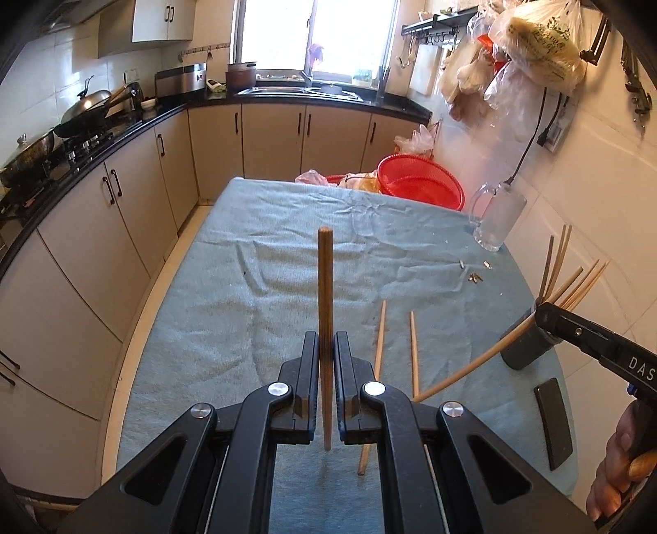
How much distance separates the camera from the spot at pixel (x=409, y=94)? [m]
1.422
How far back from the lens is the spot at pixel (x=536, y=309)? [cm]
13.2
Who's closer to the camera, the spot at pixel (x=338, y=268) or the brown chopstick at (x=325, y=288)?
brown chopstick at (x=325, y=288)
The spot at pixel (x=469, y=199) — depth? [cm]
87.2
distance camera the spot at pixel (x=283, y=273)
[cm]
37.8
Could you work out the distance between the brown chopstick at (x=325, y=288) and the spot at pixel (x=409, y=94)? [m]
1.959
